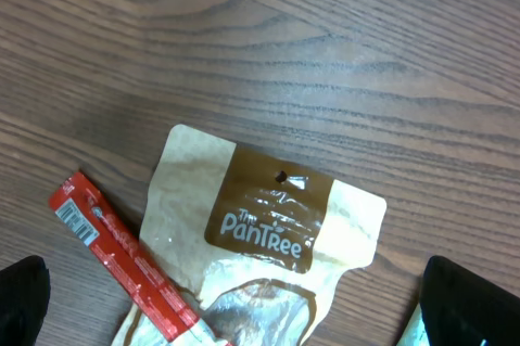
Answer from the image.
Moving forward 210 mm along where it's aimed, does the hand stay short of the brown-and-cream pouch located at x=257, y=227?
No

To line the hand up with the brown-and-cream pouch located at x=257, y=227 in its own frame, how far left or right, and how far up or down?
Shift 0.02 m to the right and 0.07 m down.

